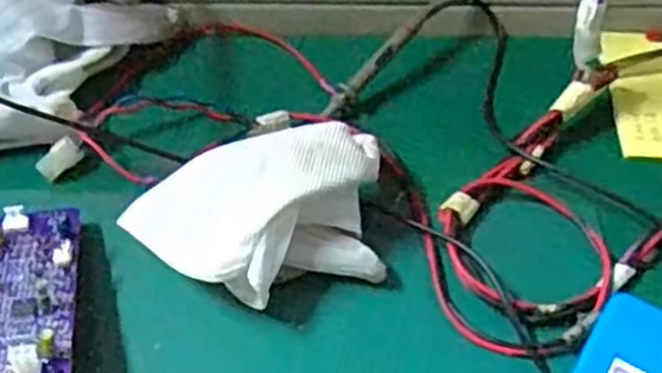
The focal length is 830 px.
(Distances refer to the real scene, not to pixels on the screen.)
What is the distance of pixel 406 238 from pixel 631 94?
0.585ft

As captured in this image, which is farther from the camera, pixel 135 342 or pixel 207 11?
pixel 207 11

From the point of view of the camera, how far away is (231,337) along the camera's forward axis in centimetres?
38.9

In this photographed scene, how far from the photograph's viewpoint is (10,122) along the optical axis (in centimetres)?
43.9

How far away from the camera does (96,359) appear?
0.379 meters

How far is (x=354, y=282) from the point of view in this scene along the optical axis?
41.0 centimetres

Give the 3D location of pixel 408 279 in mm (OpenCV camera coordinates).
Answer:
(38, 46, 411)

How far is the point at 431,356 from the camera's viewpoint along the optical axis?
15.24 inches

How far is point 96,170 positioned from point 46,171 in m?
0.026

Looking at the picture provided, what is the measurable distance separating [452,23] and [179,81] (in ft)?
0.551

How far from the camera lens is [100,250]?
41.3 cm

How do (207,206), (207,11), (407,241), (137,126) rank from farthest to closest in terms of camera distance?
1. (207,11)
2. (137,126)
3. (407,241)
4. (207,206)

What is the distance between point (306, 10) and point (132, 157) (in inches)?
5.72

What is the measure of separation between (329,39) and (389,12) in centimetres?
4.0

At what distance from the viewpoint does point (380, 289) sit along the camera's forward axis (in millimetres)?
408

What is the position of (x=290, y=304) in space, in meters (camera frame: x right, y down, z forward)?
(-0.020, 0.057, 0.401)

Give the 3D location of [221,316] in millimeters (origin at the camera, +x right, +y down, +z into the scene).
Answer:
(-53, 62, 393)

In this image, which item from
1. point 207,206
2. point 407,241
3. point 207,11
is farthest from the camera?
point 207,11

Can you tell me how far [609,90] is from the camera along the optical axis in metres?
0.498

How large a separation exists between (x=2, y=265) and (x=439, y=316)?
0.684 ft

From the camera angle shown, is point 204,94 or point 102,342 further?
point 204,94

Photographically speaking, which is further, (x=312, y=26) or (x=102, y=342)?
(x=312, y=26)

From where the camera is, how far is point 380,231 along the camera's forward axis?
1.399ft
